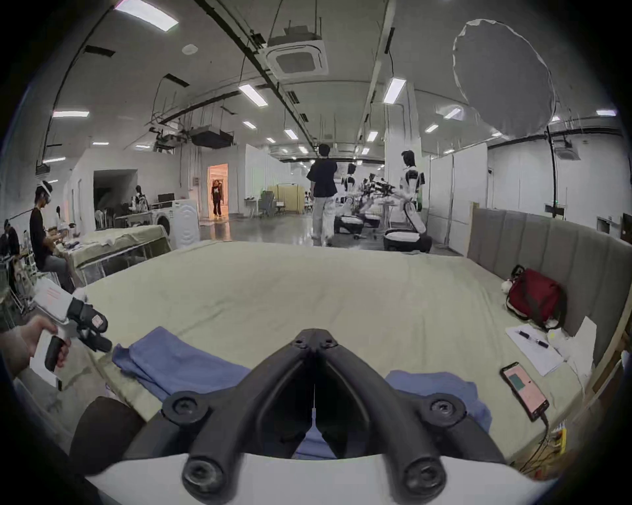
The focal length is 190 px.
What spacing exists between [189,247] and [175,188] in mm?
7367

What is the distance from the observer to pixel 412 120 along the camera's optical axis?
4.591m

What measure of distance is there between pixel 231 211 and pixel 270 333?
25.024 feet

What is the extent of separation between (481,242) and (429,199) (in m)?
3.389

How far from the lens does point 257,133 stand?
7319mm

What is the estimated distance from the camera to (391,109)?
4655 millimetres

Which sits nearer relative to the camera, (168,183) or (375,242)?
(375,242)

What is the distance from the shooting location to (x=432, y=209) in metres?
3.535

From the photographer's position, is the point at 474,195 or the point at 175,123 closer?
the point at 474,195

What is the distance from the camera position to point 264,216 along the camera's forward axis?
23.311ft

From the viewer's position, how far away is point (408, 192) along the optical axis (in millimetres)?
2238

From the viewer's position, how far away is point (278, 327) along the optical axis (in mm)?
428

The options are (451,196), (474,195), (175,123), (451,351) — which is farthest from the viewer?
(175,123)

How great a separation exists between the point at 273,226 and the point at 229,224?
5.840 ft

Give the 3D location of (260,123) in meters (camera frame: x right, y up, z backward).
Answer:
(-2.546, 5.946, -6.975)

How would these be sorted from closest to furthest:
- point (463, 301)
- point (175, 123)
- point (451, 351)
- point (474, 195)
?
point (451, 351) < point (463, 301) < point (474, 195) < point (175, 123)

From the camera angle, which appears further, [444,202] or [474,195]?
[444,202]

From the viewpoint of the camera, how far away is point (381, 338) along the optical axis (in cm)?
38.8

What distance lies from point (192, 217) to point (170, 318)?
279.7 centimetres

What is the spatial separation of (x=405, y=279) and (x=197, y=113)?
29.785ft

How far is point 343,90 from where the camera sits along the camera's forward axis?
5.116 meters

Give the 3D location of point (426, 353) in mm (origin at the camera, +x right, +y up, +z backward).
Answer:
(242, -222, -325)

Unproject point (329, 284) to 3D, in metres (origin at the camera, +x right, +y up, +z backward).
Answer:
(0.049, -0.114, -0.671)
